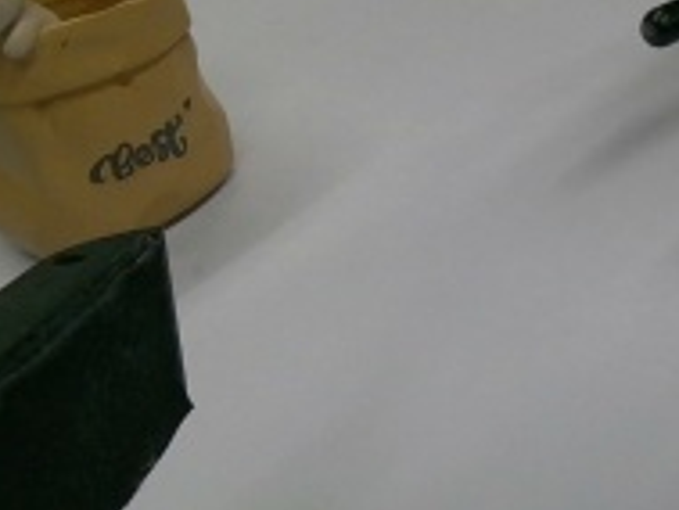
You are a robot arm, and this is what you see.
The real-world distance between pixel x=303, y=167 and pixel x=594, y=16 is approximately 16.5 centimeters.
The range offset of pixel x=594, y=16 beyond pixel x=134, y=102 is 10.1 centimeters.
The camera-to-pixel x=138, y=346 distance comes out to 9.1 centimeters.
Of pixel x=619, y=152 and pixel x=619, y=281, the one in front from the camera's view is pixel x=619, y=281.
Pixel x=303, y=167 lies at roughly 29.8 centimeters from the camera.
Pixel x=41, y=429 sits 7.4 centimeters from the camera.
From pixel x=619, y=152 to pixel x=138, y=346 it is 22.5 centimeters.
